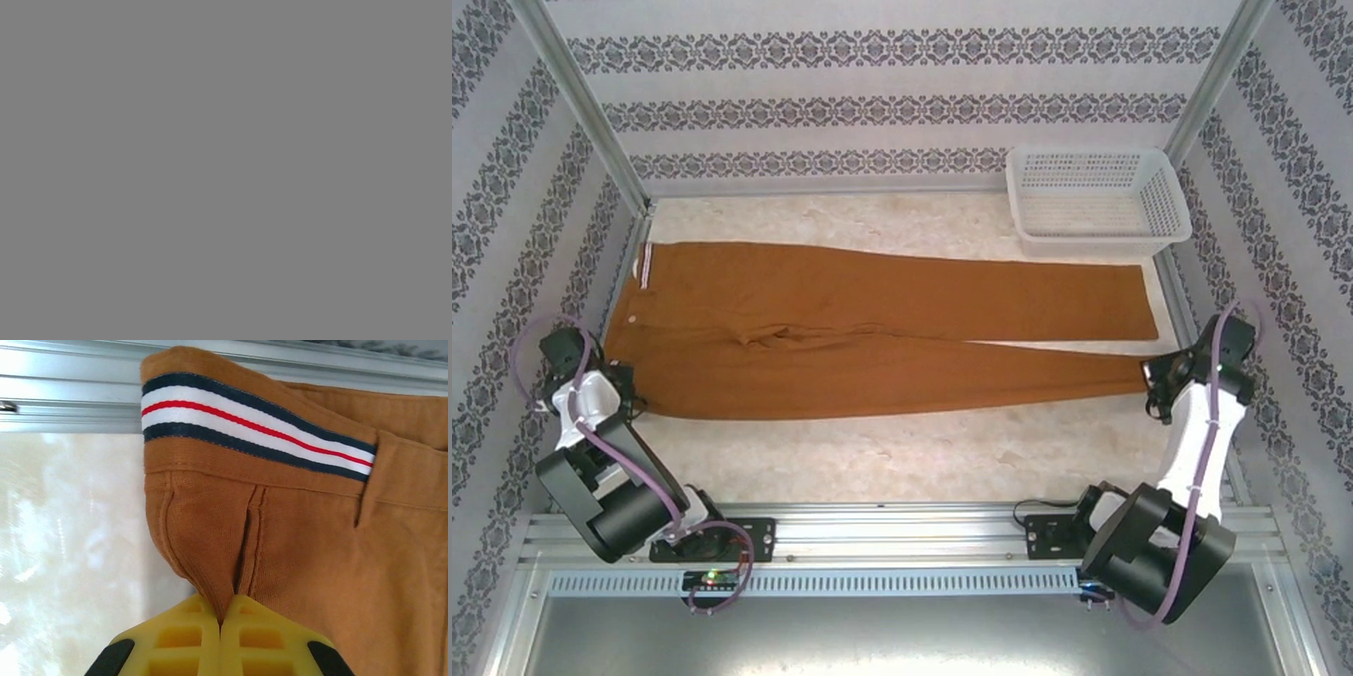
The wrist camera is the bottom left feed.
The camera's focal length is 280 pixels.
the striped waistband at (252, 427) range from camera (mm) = 130
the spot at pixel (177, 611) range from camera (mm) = 79
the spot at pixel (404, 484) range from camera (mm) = 191
